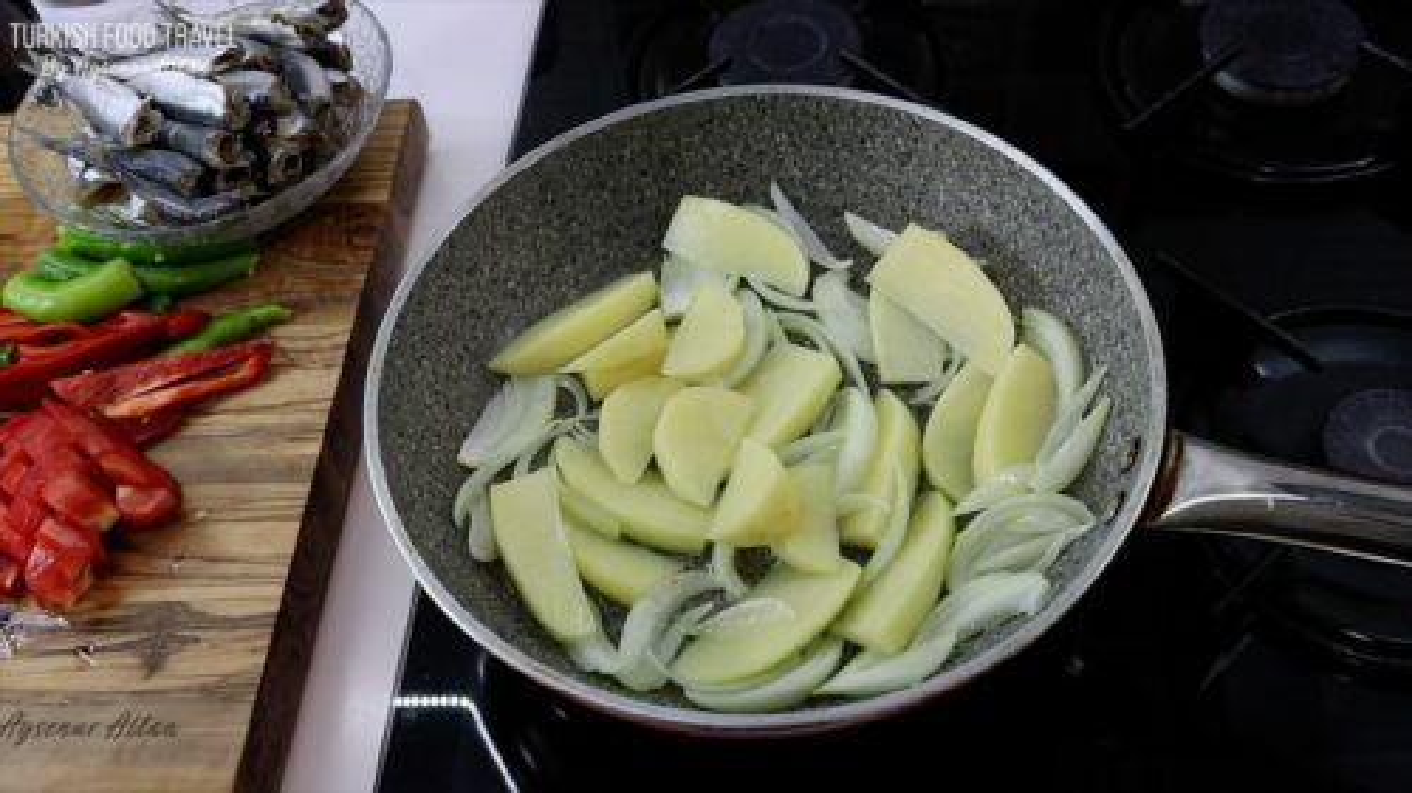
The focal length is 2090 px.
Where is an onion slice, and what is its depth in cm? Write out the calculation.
Position in the image: (775, 684)
Endpoints: (701, 706), (842, 656)
Size in pixels = √((842 − 701)² + (706 − 656)²) = 150 px
Real size ≈ 4.8 cm
Depth = focal length × real size / size in pixels = 2090 × 4.8 / 150 = 66.9 cm
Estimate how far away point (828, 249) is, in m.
0.816
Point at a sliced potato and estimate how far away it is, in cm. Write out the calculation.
Position in the image: (772, 633)
Endpoints: (684, 678), (859, 568)
Size in pixels = √((859 − 684)² + (678 − 568)²) = 207 px
Real size ≈ 6.7 cm
Depth = focal length × real size / size in pixels = 2090 × 6.7 / 207 = 67.6 cm
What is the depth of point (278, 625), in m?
0.729
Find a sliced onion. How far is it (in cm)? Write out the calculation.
Position in the image: (941, 633)
Endpoints: (817, 692), (1043, 577)
Size in pixels = √((1043 − 817)² + (692 − 577)²) = 254 px
Real size ≈ 8.2 cm
Depth = focal length × real size / size in pixels = 2090 × 8.2 / 254 = 67.5 cm
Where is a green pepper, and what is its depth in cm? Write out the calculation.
Position in the image: (156, 275)
Endpoints: (35, 266), (252, 272)
Size in pixels = √((252 − 35)² + (272 − 266)²) = 217 px
Real size ≈ 8.8 cm
Depth = focal length × real size / size in pixels = 2090 × 8.8 / 217 = 84.8 cm
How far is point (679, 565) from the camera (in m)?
0.716
